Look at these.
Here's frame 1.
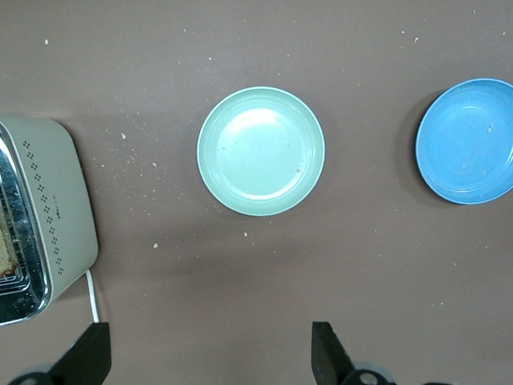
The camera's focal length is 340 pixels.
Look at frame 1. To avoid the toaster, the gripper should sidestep right.
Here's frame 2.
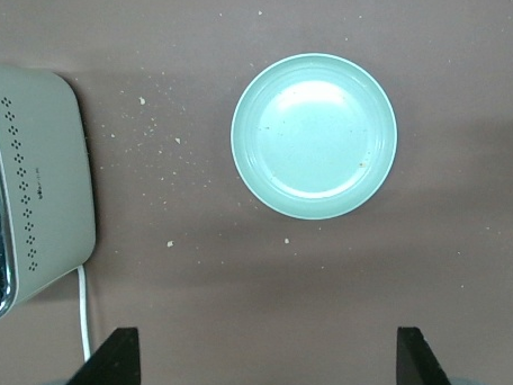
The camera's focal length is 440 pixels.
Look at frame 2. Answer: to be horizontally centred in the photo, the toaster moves right.
